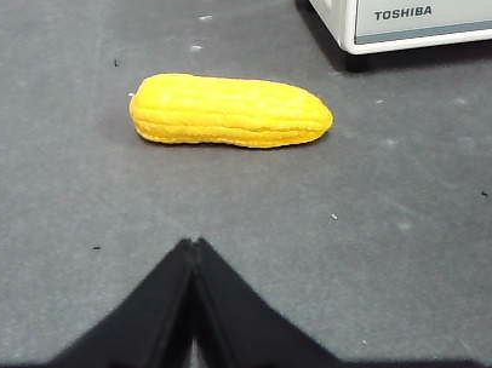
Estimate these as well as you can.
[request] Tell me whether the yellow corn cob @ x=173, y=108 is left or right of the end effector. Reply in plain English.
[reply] Left for the yellow corn cob.
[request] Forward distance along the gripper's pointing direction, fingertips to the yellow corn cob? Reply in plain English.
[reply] About 24.3cm, forward only.
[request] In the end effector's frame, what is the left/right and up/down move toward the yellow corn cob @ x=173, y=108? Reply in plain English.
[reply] You'd move 1.3cm to the left and 3.2cm down.
